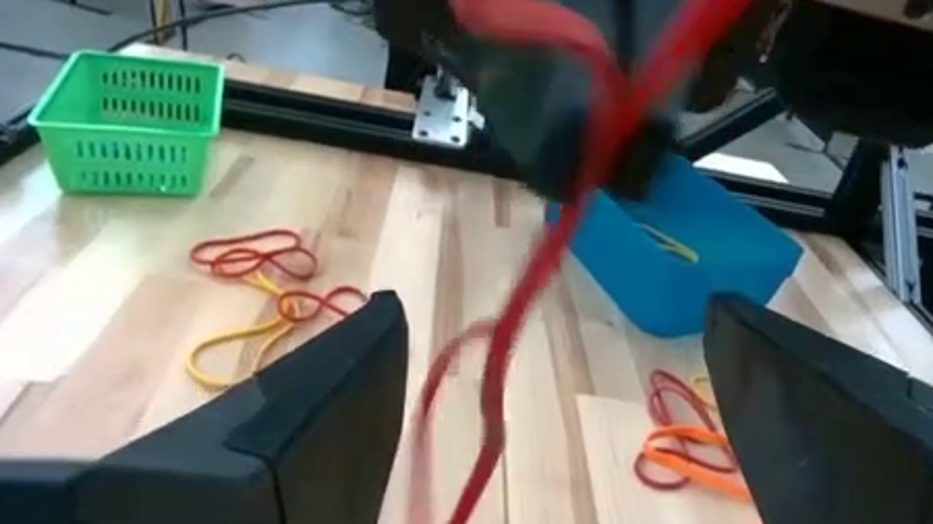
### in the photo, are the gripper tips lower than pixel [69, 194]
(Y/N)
Y

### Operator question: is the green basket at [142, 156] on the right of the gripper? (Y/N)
N

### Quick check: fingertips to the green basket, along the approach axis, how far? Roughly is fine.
roughly 342 mm

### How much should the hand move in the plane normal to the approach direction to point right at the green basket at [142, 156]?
left: 255 mm, down: 70 mm

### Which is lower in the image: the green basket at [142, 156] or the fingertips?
the fingertips

